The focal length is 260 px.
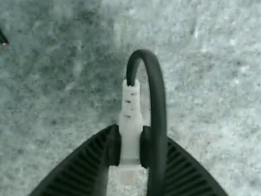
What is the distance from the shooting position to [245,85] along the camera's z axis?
143 mm

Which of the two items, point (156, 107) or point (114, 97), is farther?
point (114, 97)

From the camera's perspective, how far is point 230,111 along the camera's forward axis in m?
0.14

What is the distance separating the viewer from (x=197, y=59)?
0.14 metres

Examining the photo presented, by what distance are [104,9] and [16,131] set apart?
3.52 inches

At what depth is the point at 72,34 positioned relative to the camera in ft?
0.49

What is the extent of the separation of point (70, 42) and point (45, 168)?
0.253ft

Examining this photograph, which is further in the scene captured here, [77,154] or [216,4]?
[216,4]

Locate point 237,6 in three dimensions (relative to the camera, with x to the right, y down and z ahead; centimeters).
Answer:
(6.1, -5.2, 14.0)

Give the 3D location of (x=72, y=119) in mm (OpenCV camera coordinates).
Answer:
(-34, 13, 156)

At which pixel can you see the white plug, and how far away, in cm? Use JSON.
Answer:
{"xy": [130, 112], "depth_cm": 12.1}

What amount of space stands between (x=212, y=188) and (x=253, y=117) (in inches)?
3.00

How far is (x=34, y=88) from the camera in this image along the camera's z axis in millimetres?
157

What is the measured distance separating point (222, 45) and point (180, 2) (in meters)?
0.04

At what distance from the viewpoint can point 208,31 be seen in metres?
0.14

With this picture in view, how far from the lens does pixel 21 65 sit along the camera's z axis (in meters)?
0.16

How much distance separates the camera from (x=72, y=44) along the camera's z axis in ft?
0.49

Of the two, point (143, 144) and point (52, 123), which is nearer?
point (143, 144)
